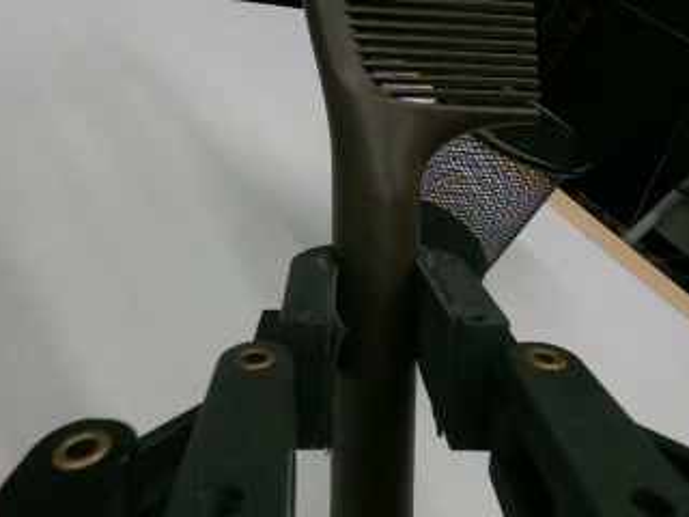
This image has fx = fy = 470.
[INFO] point (283, 89) range from camera: 39 cm.
[INFO] nearest pick (point (657, 78), point (46, 233)): Point (46, 233).
[INFO] point (175, 259) z-depth: 23 cm.
[INFO] greater camera distance (point (93, 220), point (57, 52)): Point (57, 52).
[INFO] point (175, 259)–point (57, 52) distance: 20 cm.
[INFO] distance camera to point (188, 246): 24 cm.
